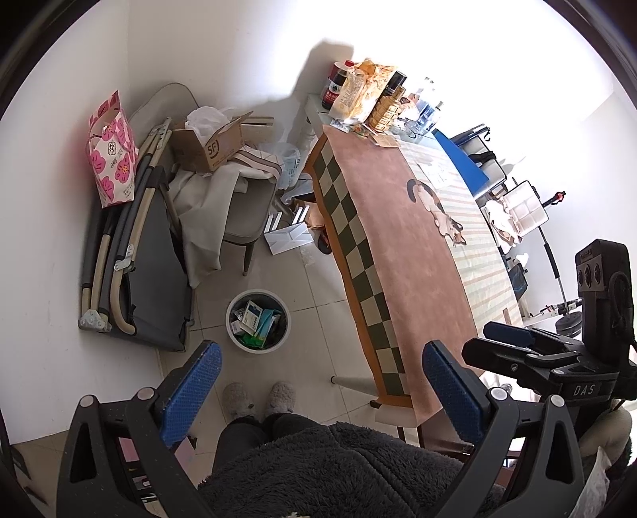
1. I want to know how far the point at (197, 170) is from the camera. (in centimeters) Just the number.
68.0
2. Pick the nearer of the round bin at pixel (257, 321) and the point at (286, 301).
round bin at pixel (257, 321)
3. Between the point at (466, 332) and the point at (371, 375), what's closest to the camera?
point at (466, 332)
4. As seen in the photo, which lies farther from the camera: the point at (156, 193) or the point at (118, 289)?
point at (156, 193)
